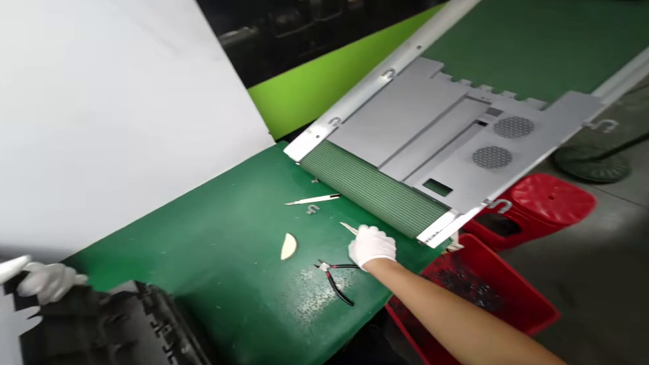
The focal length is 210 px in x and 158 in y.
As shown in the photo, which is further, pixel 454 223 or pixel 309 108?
pixel 309 108

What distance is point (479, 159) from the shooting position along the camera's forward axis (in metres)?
0.421

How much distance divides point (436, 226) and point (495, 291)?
1.120 m

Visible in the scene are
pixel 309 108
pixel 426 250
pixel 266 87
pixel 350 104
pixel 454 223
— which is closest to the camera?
pixel 454 223

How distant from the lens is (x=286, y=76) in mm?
774

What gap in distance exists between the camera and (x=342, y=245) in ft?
1.813

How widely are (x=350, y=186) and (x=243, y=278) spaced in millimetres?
426

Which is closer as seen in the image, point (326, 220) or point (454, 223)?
point (454, 223)

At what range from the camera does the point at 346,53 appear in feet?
2.739

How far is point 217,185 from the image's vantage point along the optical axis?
2.227 feet

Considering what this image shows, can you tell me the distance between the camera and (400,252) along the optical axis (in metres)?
0.530

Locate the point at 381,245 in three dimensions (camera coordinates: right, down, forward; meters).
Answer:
(0.126, 0.188, 0.453)

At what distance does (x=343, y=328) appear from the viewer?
17.11 inches

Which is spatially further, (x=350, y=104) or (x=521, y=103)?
(x=350, y=104)

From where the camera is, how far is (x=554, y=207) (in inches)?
34.86

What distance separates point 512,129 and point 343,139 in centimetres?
35.2

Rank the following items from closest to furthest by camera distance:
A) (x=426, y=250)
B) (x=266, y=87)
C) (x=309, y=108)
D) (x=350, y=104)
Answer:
(x=426, y=250), (x=350, y=104), (x=266, y=87), (x=309, y=108)

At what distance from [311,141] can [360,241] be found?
1.250ft

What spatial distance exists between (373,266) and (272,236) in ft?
1.006

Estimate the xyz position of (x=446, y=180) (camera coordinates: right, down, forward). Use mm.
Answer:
(250, -5, 429)

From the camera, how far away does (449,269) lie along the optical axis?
3.810 feet

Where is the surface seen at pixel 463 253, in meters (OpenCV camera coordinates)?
(0.768, 0.518, 1.114)

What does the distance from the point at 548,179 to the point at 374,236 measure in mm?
1024
